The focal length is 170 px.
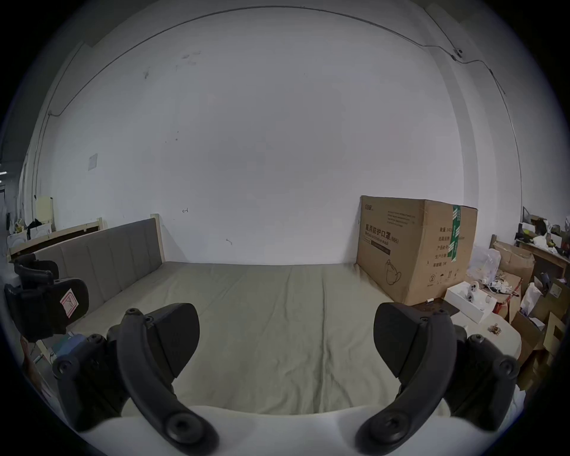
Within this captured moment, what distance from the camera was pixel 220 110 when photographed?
3.104ft

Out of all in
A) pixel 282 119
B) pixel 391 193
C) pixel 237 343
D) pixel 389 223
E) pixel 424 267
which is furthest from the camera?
pixel 391 193

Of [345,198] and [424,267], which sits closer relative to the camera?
[424,267]

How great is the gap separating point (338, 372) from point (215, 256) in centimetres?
104.9

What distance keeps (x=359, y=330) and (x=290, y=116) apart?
4.091 feet

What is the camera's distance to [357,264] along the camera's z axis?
3.738 ft

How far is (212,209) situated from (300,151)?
71.0 centimetres

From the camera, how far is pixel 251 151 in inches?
40.20

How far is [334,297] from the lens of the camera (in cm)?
74.6

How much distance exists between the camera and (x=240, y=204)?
3.554 feet

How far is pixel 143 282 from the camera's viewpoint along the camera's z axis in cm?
75.3

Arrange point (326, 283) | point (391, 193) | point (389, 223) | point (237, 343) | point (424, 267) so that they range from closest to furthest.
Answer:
point (237, 343) → point (424, 267) → point (389, 223) → point (326, 283) → point (391, 193)

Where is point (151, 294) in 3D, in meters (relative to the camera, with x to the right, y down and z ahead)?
(-0.695, 0.344, 0.656)

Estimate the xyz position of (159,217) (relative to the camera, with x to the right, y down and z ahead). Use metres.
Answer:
(-0.970, -0.084, 1.067)

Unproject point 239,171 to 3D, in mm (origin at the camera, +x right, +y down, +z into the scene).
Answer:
(-300, -372, 1043)

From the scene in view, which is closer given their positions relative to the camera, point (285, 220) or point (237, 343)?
point (237, 343)

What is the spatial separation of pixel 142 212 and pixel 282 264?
3.944 feet

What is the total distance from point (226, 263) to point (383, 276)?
1.02 metres

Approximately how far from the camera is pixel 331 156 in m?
1.04

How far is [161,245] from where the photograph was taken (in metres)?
1.08

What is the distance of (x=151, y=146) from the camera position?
95.7cm

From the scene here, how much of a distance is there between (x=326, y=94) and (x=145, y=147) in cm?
145.6
